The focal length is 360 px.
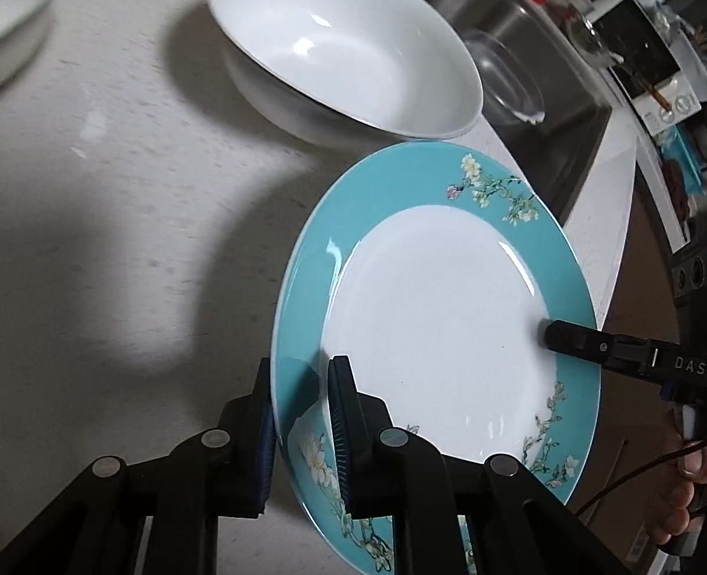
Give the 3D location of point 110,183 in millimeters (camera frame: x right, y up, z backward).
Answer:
(-133, 59, -157)

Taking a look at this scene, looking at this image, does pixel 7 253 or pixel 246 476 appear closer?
pixel 246 476

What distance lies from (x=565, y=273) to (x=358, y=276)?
15.0cm

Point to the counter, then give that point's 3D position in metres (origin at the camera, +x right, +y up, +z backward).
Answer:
(52, 253), at (-0.155, 0.017, -0.135)

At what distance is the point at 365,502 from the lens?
0.064 m

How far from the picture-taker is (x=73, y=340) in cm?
13.4

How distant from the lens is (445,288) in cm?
17.6

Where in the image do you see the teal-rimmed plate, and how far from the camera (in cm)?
(433, 324), 17.0 cm

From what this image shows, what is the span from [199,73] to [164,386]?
202 millimetres

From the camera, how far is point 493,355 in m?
0.187

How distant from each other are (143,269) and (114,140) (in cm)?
8.5

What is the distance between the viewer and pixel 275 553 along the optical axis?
15.5cm

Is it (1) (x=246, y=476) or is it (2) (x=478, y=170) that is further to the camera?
(2) (x=478, y=170)

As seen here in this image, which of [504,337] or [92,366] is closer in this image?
[92,366]

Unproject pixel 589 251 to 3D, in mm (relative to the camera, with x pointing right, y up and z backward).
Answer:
(339, 47, -422)

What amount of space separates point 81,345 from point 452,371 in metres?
0.188

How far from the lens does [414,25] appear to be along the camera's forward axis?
9.20 inches

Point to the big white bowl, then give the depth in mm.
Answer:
[346, 41], 247 mm

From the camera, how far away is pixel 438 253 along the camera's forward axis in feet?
0.577

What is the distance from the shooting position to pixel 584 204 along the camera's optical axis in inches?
17.69
